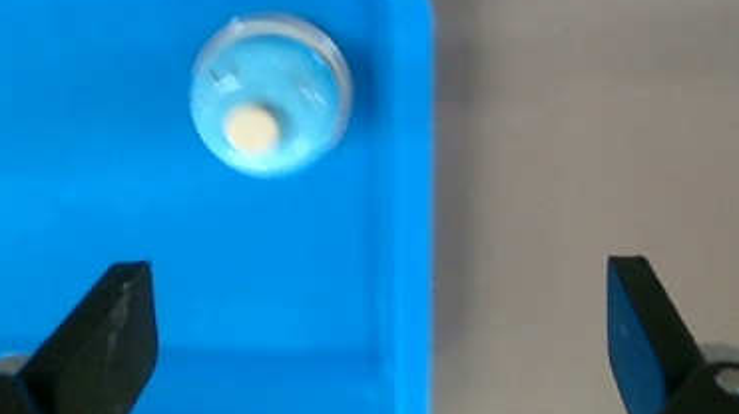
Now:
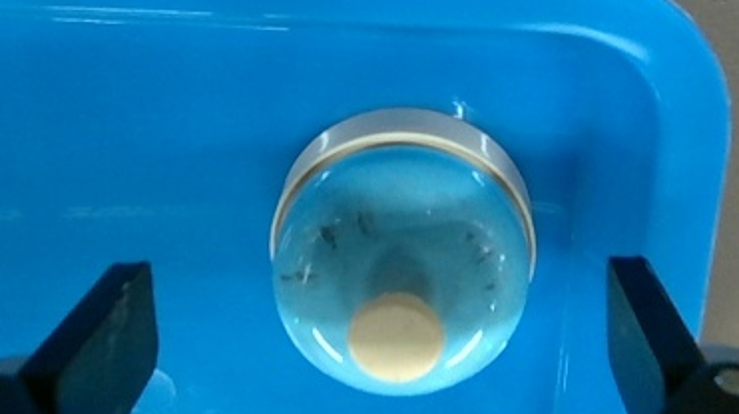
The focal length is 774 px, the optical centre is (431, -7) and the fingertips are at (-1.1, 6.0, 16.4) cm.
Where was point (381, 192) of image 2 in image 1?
[248, 56]
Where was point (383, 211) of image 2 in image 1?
[248, 66]
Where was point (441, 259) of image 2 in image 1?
[278, 91]
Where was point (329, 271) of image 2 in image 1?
[218, 98]
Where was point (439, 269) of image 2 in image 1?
[276, 96]
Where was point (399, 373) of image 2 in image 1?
[255, 150]
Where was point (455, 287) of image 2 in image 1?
[286, 106]
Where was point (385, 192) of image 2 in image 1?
[250, 56]
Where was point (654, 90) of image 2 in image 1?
out of view
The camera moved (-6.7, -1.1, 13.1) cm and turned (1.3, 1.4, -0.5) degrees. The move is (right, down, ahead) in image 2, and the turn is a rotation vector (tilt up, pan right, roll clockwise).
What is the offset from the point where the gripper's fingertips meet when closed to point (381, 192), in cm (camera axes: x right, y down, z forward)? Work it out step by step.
In image 1: (248, 56)
Lens distortion: small
Without the rotation = (248, 56) rotated by (-1.3, -1.4, 0.5) degrees = (227, 72)
Disparity in x = 227 - 381 = -154 px
Pixels from centre = 227 - 431 = -204 px
Depth = (focal length * move right - pixels from centre * move ahead) / disparity = (774 * (-6.7) - (-204) * 13.1) / (-154) = (-5185.8 - (-2672.4)) / (-154) = -2513.4 / (-154) = 16.3 cm
Right of the camera = (x - centre x) * depth / focal length = (381 - 431) * 16.3 / 774 = -1.1 cm
Down from the camera = (y - centre y) * depth / focal length = (192 - (-7)) * 16.3 / 774 = 4.2 cm
From the fingertips = (right, down, depth) - fingertips = (-1.1, 4.2, 16.3) - (-1.1, 6.0, 16.4) = (0.0, -1.8, -0.1) cm
Between the fingers? maybe
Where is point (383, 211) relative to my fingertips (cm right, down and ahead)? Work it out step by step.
In image 1: (248, 66)
Lens distortion: small
Without the rotation = (248, 66) rotated by (-1.3, -1.4, 0.5) degrees = (227, 83)
Disparity in x = 227 - 383 = -156 px
Pixels from centre = 227 - 431 = -204 px
Depth = (focal length * move right - pixels from centre * move ahead) / disparity = (774 * (-6.7) - (-204) * 13.1) / (-156) = (-5185.8 - (-2672.4)) / (-156) = -2513.4 / (-156) = 16.1 cm
Right of the camera = (x - centre x) * depth / focal length = (383 - 431) * 16.1 / 774 = -1.0 cm
Down from the camera = (y - centre y) * depth / focal length = (211 - (-7)) * 16.1 / 774 = 4.5 cm
From the fingertips = (right, down, depth) - fingertips = (-1.0, 4.5, 16.1) - (-1.1, 6.0, 16.4) = (0.1, -1.5, -0.3) cm
Between the fingers? maybe
